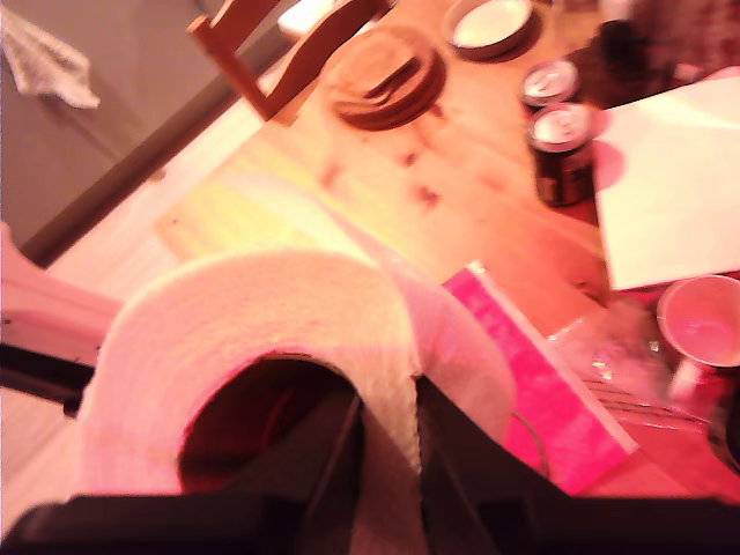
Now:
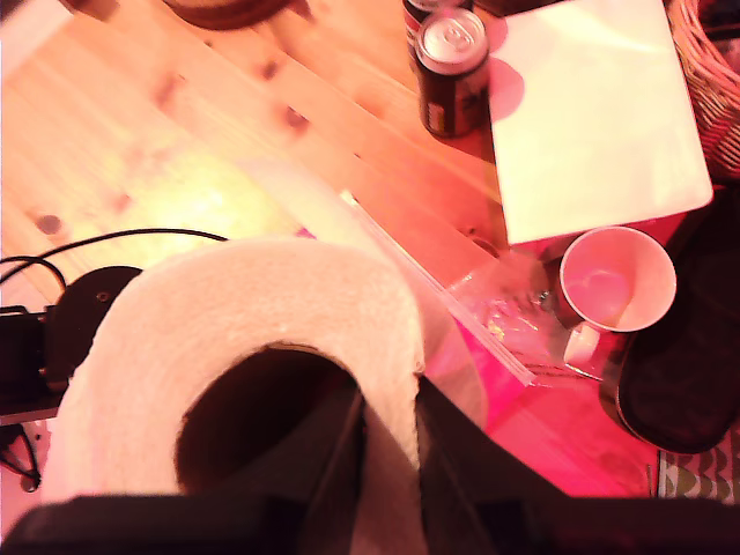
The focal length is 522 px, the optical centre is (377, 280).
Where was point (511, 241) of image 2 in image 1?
[615, 288]
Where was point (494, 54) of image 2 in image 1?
[598, 138]
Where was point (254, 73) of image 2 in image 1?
[398, 161]
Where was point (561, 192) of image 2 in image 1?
[661, 246]
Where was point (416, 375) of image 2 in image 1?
moved
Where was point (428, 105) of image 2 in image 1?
[540, 180]
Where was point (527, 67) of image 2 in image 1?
[628, 146]
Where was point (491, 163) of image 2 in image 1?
[597, 226]
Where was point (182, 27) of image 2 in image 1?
[345, 129]
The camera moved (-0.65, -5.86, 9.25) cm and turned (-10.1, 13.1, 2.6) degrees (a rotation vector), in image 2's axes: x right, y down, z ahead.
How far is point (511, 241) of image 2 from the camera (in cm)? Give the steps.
In image 1: (615, 288)
Lens distortion: small
Corrected for the turn = (615, 288) rotated by (10.1, -13.1, -2.6) degrees = (482, 190)
Disparity in y = 190 - 241 = -51 px
Pixels from centre = 190 - 280 = -90 px
Depth = (focal length · move down - pixels from centre · move ahead) / disparity = (522 · (-5.86) - (-90) · 9.25) / (-51) = (-3058.92 - (-832.5)) / (-51) = -2226.42 / (-51) = 43.7 cm
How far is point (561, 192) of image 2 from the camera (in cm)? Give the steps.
In image 1: (661, 246)
Lens distortion: small
Corrected for the turn = (661, 246) rotated by (10.1, -13.1, -2.6) degrees = (523, 149)
Disparity in y = 149 - 192 = -43 px
Pixels from centre = 149 - 280 = -131 px
Depth = (focal length · move down - pixels from centre · move ahead) / disparity = (522 · (-5.86) - (-131) · 9.25) / (-43) = (-3058.92 - (-1211.75)) / (-43) = -1847.17 / (-43) = 43.0 cm
